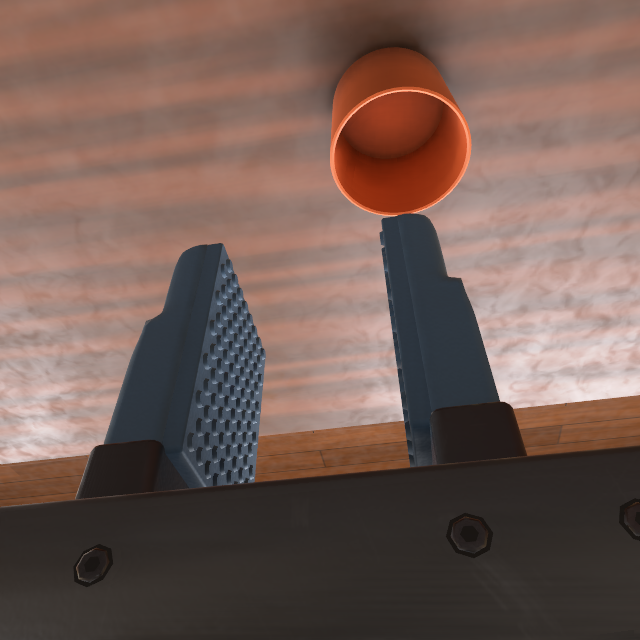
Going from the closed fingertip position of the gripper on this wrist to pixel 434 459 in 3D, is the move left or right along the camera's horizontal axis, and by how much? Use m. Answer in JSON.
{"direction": "right", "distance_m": 0.017}

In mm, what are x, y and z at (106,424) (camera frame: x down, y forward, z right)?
(145, 774, -297)

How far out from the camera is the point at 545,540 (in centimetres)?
5.8

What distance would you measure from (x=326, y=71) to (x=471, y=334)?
1.317ft

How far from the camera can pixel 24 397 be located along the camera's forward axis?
72.9 cm

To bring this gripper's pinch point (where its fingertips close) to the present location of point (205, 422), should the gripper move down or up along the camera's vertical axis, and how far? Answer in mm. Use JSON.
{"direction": "down", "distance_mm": 24}

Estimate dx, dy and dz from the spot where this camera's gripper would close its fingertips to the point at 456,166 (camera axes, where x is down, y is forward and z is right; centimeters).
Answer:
(-10.8, 28.2, 10.2)

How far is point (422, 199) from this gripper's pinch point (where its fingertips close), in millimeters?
323

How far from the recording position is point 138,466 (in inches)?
3.15

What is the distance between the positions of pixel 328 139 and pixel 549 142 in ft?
0.627

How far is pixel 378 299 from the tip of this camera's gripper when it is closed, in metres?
0.483

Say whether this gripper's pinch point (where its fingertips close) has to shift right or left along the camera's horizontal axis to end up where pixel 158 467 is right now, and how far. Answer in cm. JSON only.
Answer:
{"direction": "left", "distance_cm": 2.3}

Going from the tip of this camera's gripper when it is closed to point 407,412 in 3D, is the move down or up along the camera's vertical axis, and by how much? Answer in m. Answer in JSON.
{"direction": "down", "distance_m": 0.021}

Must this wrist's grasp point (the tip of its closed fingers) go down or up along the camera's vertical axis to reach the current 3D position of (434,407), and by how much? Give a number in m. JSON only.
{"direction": "down", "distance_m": 0.019}

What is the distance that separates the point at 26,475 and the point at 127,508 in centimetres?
270.5

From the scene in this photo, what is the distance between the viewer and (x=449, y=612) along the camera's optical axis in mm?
55

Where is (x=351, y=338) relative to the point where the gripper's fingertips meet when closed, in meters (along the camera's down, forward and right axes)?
(0.028, 0.522, 0.038)

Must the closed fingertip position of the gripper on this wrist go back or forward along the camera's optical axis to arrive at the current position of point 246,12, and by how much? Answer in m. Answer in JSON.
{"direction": "forward", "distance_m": 0.275}

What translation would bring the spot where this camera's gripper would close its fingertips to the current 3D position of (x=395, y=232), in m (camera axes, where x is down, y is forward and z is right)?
(-0.011, -0.020, 0.016)

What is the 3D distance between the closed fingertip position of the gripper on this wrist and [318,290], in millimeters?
469
